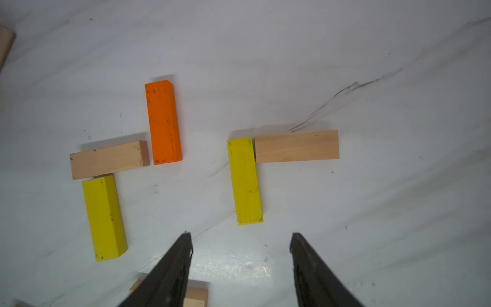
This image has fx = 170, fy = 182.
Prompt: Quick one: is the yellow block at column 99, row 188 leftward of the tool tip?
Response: yep

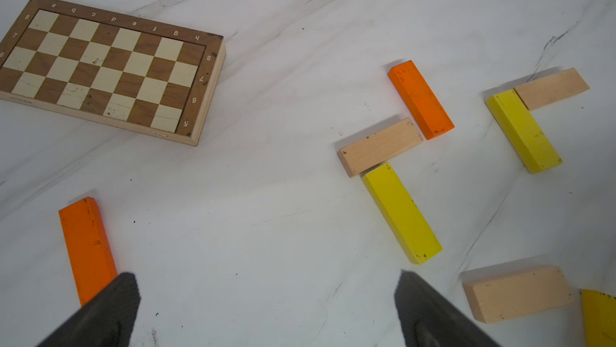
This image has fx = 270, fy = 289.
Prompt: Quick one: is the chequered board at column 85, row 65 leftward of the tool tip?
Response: yep

